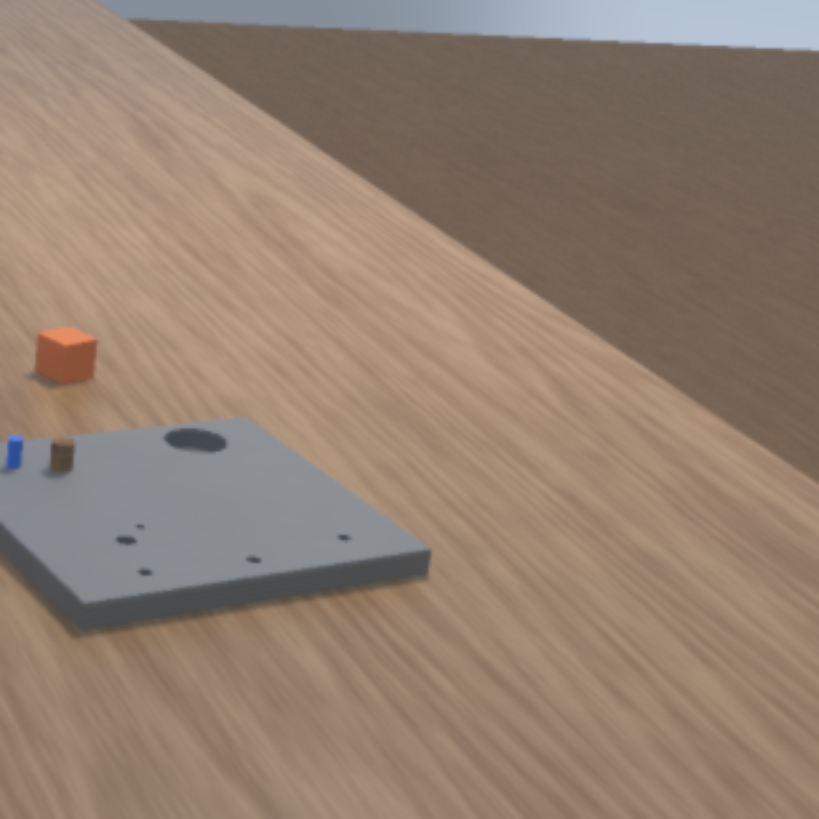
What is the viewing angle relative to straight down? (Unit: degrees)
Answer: 70°
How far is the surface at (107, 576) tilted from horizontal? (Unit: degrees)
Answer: 0°
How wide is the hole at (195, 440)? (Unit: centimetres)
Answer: 3.6 cm
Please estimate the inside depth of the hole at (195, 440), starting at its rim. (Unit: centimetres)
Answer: 1.0 cm
